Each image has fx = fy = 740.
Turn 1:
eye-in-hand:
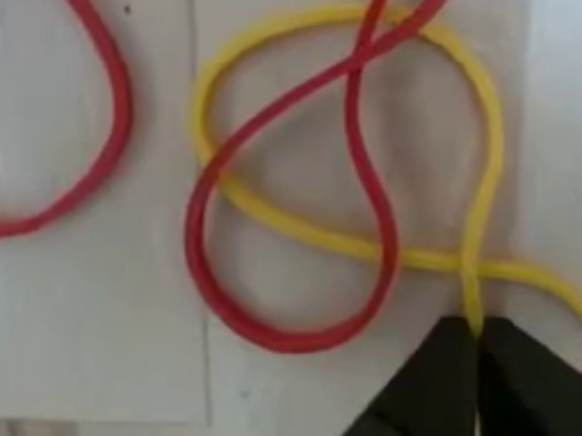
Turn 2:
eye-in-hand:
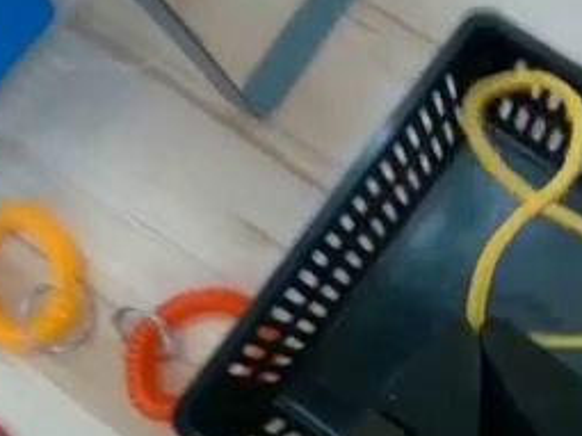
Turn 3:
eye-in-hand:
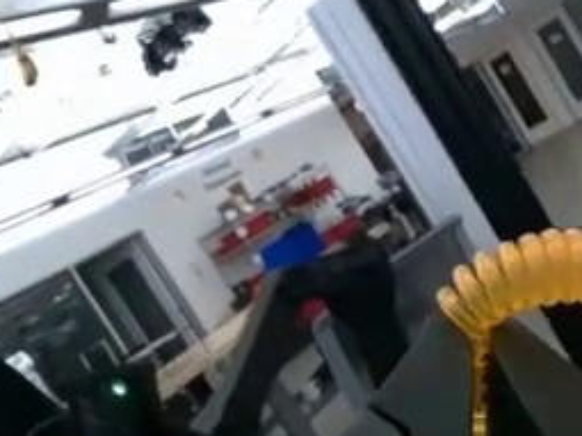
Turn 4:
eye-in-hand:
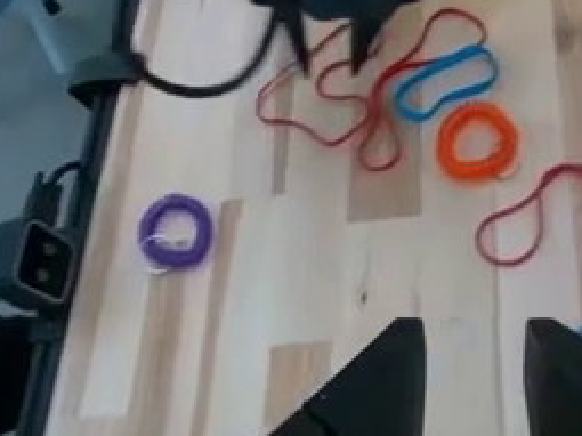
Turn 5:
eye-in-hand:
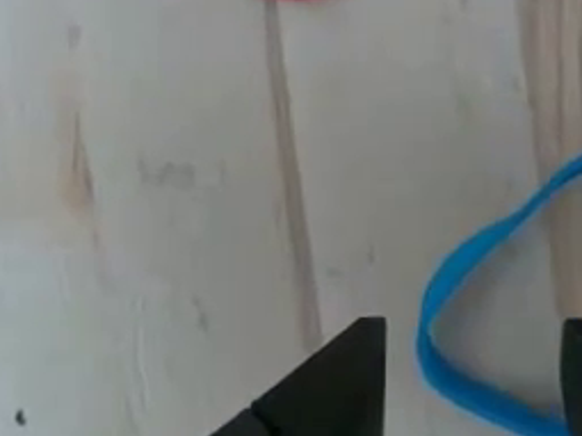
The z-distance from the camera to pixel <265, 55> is 14.1 cm.
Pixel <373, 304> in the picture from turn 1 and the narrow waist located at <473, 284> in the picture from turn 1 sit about 1.4 cm from each other.
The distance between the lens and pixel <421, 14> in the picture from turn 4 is 50.2 cm.
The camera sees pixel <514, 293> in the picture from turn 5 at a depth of 12.7 cm.
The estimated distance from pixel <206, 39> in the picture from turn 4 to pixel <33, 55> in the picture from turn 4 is 150.8 cm.
